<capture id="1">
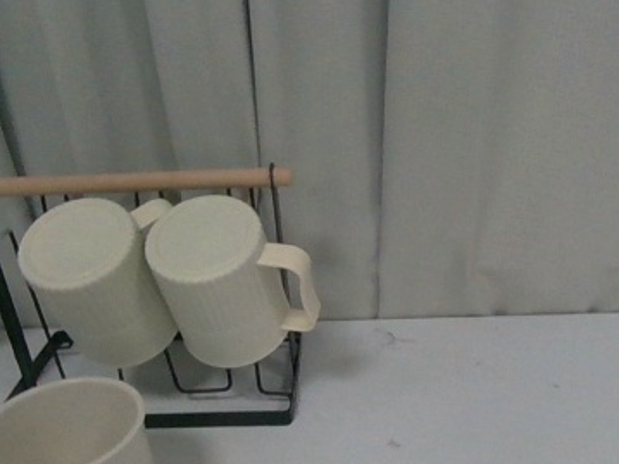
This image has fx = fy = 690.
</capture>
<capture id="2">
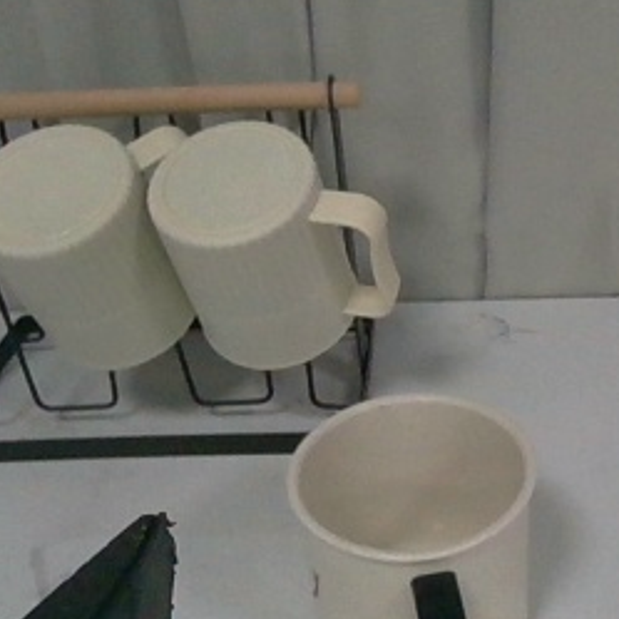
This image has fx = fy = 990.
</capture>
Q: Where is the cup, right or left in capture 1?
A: Left
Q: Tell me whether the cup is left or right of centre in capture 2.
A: Right
